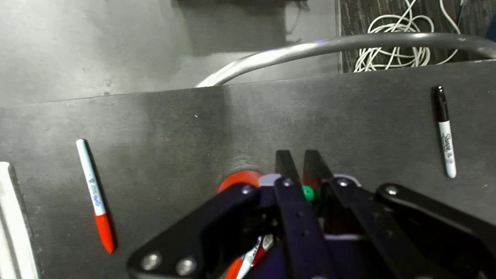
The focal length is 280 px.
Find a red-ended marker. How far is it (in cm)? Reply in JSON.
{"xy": [100, 212], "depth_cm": 34.0}
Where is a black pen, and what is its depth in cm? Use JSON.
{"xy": [440, 97], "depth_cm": 38.3}
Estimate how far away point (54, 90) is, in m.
1.102
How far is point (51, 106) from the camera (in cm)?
32.4
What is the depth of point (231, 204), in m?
0.108
